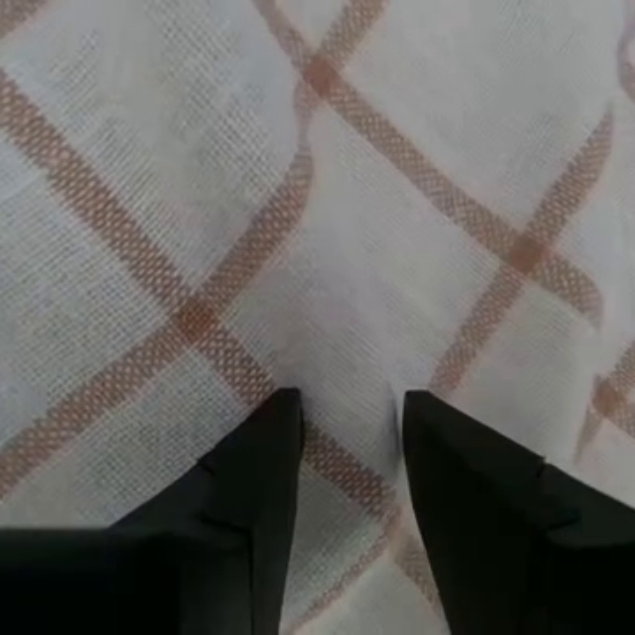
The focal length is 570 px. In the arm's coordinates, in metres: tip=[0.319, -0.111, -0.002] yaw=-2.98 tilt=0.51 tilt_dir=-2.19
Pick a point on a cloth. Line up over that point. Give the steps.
Cloth: at (113, 214)
Going straight down, the gripper lands at: (357, 422)
Offset right in the picture: about -0.045 m
Offset up in the picture: about 0.038 m
Picture right, in the arm's axes = (cos(yaw), sin(yaw)) = (cos(-2.98), sin(-2.98)) = (-0.987, -0.161)
Picture up, in the arm's axes = (-sin(yaw), cos(yaw)) = (0.161, -0.987)
Move = offset right * picture right + offset up * picture up = -0.045 * (-0.987, -0.161) + 0.038 * (0.161, -0.987) = (0.051, -0.030) m
Target = tip + move = (0.319, -0.111) + (0.051, -0.030) = (0.370, -0.141) m
Length of the move = sqrt(0.051^2 + (-0.030)^2) = 0.059 m
Lined up to begin with (within 0.02 m)? 0.059 >= 0.02, so no
